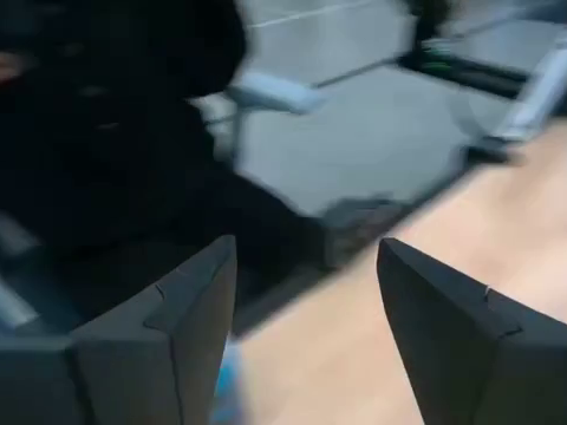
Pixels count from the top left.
1. Between the point at (341, 84) and the point at (343, 379), what's closest to the camera? Answer in a sentence.
The point at (343, 379) is closer.
2. I need to know: is the point at (338, 136) over 100 cm from the camera?
Yes.
3. How much extra distance from the camera does the point at (521, 171) have compared with the point at (301, 331)? Answer in a sentence.
It's 14.7 cm deeper.
4. How far off is the point at (539, 90) from whoever took this picture? Answer in a sentence.
It's roughly 49.0 cm from the lens.
5. Could you work out the distance between the point at (521, 171) and the point at (338, 136)? Tell me briefly.
Straight line: 176.7 cm.
6. If I'm looking through this camera, how far away is the point at (519, 268)? Tell me briefly.
32.6 cm, roughly.
